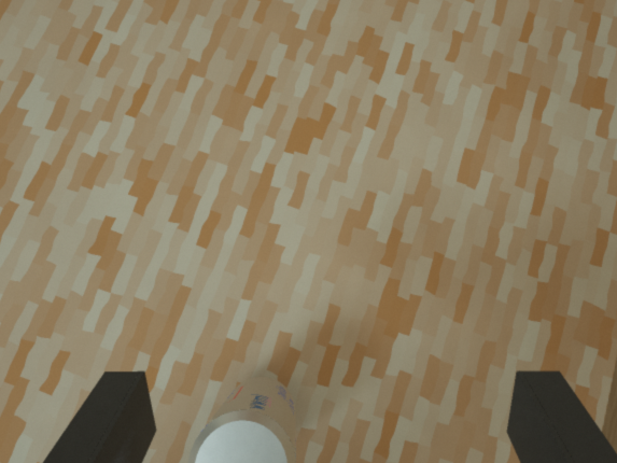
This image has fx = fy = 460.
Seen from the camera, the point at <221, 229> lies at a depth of 38.1 centimetres.
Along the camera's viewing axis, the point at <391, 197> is 39.0 centimetres out.
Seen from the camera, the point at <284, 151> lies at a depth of 39.4 centimetres.
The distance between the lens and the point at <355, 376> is 36.4 centimetres.
